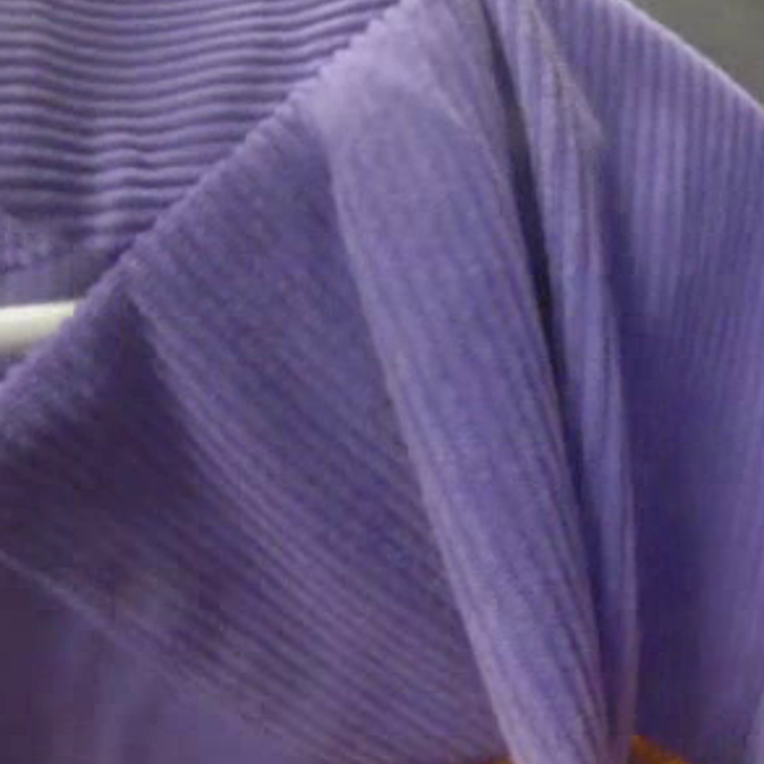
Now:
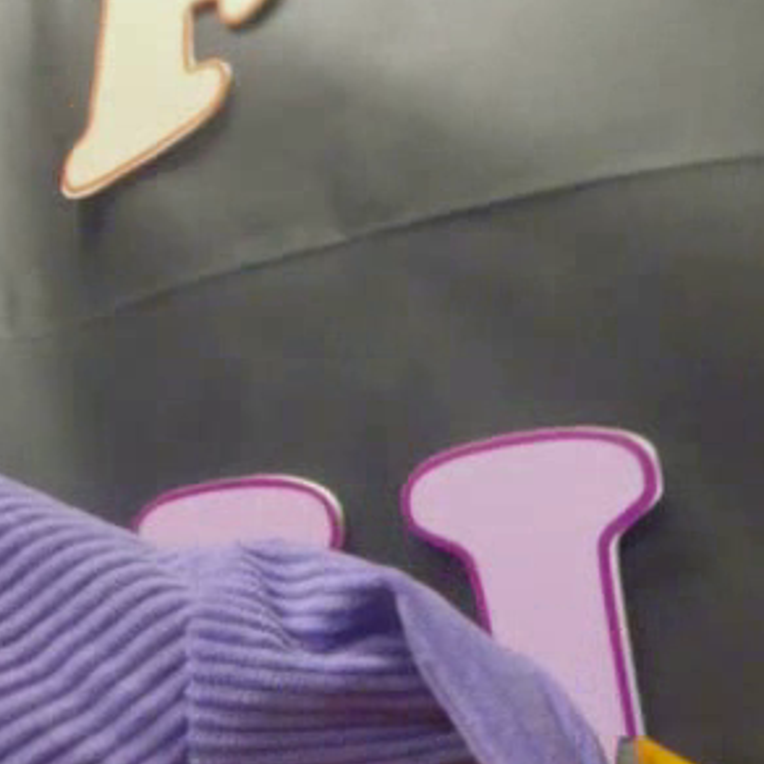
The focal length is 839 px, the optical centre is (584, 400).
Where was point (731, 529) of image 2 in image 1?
out of view
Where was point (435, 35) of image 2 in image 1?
out of view
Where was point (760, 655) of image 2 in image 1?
out of view
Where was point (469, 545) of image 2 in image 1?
out of view
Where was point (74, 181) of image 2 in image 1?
out of view
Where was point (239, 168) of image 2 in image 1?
out of view
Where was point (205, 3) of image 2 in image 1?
out of view
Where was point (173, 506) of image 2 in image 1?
hidden
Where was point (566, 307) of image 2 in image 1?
out of view
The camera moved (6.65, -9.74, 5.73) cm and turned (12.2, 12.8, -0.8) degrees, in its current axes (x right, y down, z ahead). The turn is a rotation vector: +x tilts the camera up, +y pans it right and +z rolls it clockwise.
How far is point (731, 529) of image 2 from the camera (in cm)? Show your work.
Same point in image 1: out of view, so can't triangulate
Depth by eye ≈ 35.4 cm
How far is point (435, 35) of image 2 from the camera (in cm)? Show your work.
Same point in image 1: out of view, so can't triangulate
Depth by eye ≈ 45.1 cm
